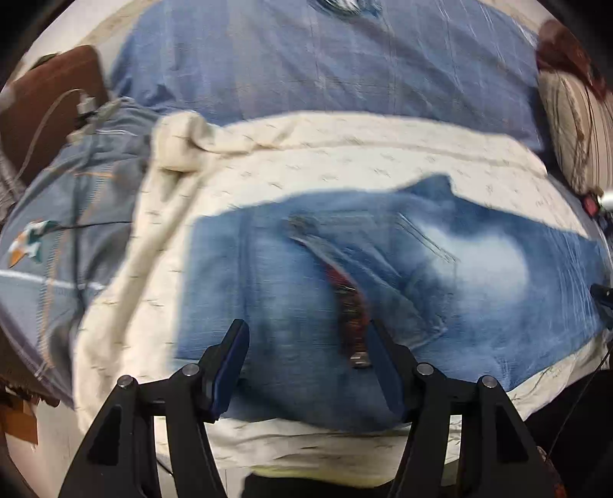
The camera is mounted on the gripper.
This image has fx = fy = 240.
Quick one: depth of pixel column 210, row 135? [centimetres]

35 cm

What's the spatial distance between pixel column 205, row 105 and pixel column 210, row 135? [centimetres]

10 cm

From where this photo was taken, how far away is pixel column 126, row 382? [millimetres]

58 mm

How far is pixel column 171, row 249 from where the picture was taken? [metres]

0.24 m

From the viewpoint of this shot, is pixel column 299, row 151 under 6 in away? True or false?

false

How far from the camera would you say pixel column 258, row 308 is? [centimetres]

15 cm

